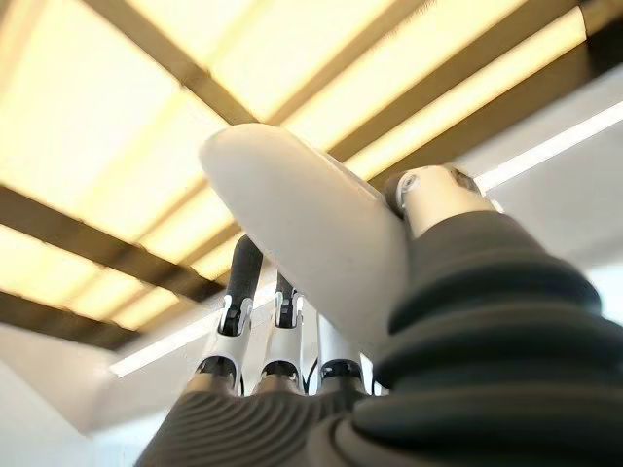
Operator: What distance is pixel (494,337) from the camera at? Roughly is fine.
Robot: 46 mm.
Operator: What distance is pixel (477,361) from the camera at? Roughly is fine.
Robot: 47 mm.
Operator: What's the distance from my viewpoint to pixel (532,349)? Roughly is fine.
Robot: 44 mm.
